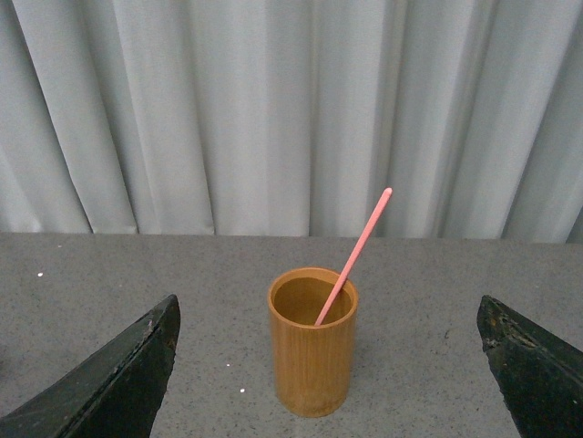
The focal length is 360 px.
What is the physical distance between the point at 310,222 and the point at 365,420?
36.9 cm

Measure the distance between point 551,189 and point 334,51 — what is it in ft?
1.49

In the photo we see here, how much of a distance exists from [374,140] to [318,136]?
93mm

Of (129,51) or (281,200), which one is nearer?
(129,51)

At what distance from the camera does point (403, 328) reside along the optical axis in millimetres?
463

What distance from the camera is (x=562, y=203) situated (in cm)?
63.1

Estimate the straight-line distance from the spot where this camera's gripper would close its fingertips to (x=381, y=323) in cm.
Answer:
40.1

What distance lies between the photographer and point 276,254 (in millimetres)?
601

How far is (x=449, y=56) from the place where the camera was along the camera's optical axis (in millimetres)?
517

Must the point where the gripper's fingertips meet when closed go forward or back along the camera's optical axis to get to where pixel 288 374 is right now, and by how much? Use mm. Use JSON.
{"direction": "forward", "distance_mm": 239}

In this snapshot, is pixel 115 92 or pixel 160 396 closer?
pixel 160 396

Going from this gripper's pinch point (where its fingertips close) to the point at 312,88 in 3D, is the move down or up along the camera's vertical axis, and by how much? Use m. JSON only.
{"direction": "up", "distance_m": 0.226}

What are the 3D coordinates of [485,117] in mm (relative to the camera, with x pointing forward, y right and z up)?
(588, 316, 173)

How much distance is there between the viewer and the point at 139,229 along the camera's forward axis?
26.28 inches

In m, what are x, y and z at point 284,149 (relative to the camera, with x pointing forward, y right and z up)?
(0.566, -0.011, 0.116)

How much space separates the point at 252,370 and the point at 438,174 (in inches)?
16.82

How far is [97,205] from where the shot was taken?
620mm

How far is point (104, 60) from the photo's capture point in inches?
20.81

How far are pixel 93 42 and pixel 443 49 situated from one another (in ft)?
1.65

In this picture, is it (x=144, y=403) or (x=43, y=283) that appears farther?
(x=43, y=283)

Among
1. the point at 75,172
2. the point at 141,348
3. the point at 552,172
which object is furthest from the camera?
the point at 552,172

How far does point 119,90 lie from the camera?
1.789 ft

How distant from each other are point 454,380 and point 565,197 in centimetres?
43.2

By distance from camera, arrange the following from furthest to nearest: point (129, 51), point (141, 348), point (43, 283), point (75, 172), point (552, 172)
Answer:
point (552, 172), point (75, 172), point (43, 283), point (129, 51), point (141, 348)

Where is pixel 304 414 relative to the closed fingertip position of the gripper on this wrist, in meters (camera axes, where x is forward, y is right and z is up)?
(0.261, 0.005, -0.169)

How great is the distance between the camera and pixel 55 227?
0.66m

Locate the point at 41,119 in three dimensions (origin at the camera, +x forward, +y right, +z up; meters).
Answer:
(0.547, -0.381, 0.159)
